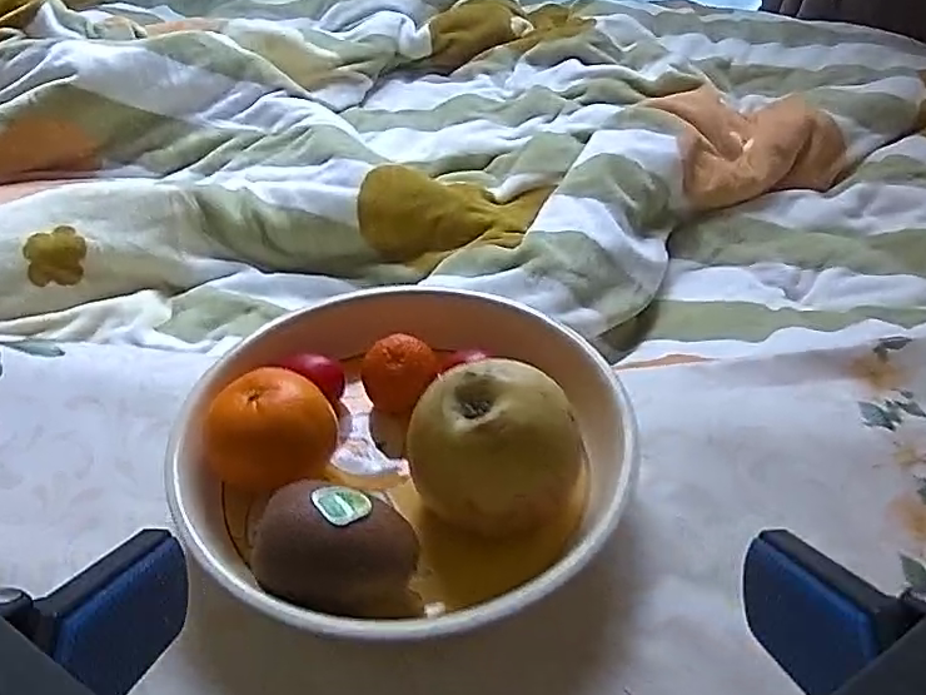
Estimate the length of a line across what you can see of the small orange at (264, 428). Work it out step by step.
Actual size ≈ 5.7 cm
Edge pixels: (204, 449), (332, 406)
Size in the image = √((332 - 204)² + (449 - 406)²) = 135 px
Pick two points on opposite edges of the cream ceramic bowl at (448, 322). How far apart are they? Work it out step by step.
Actual size ≈ 19.3 cm
Edge pixels: (168, 464), (636, 464)
Size in the image = 636 - 168 = 468 px
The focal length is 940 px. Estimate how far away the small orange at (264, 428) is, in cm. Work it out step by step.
Depth = focal length · actual size / size in the image = 940 · 5.7 / 135 = 39.7 cm
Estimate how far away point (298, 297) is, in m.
0.808
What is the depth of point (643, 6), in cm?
126.5
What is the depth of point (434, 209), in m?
0.824
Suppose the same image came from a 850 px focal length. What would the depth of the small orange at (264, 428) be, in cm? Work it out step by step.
Depth = focal length · actual size / size in the image = 850 · 5.7 / 135 = 35.9 cm
